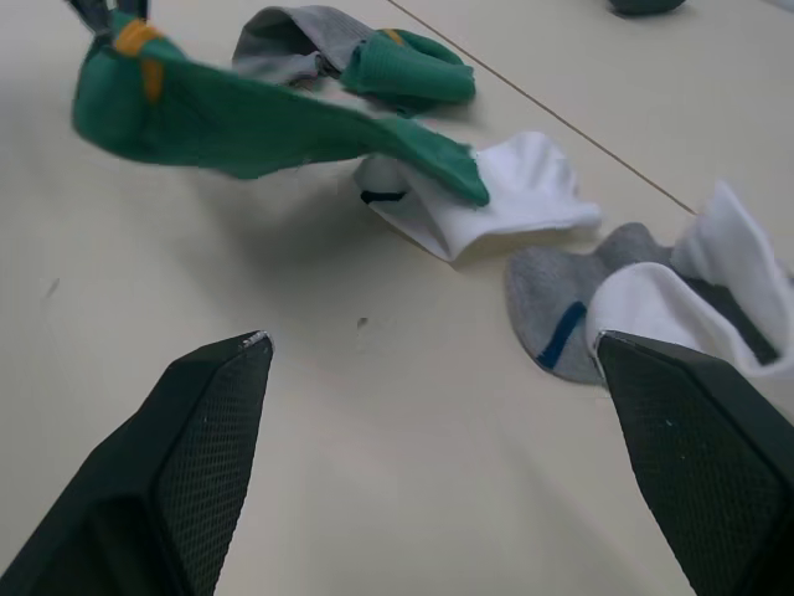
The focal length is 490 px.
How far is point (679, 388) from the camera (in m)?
0.074
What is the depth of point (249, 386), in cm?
8.9
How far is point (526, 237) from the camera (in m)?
0.280
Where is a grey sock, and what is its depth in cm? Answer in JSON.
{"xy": [285, 46], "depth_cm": 38.1}
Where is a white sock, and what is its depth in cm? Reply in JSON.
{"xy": [527, 176], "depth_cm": 30.6}
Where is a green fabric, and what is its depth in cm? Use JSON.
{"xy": [221, 121], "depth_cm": 16.9}
